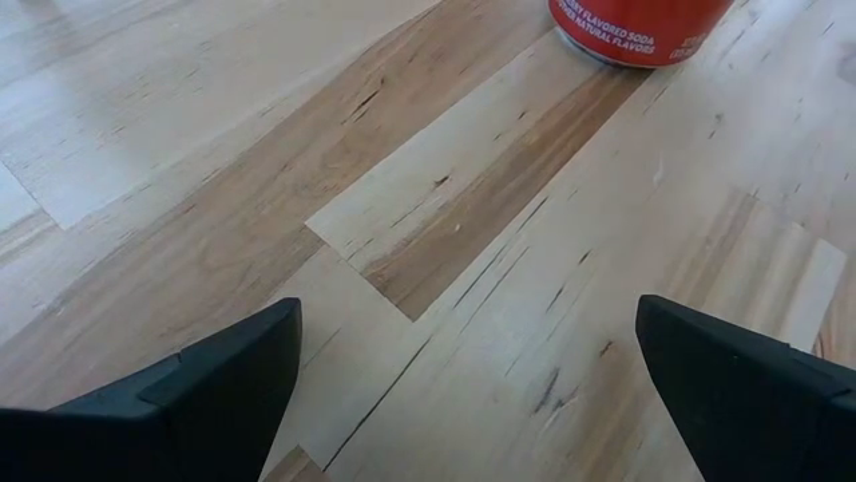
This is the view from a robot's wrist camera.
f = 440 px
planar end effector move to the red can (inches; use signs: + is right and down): [+3, -3]
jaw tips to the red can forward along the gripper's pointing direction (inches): 3
